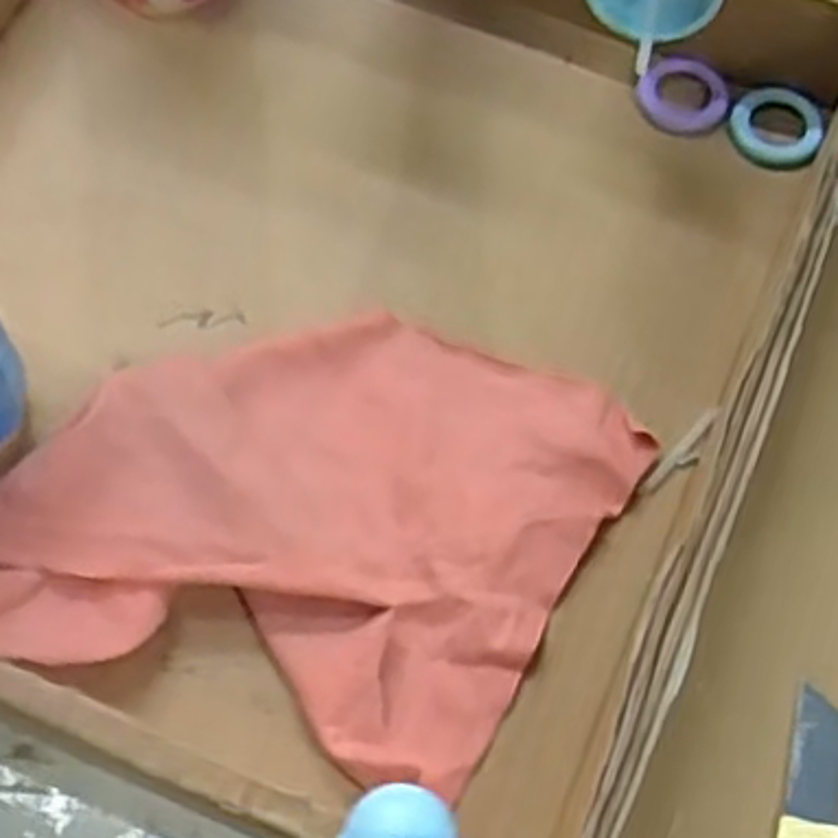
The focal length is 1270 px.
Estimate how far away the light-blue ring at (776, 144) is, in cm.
52.1
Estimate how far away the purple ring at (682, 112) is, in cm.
52.5
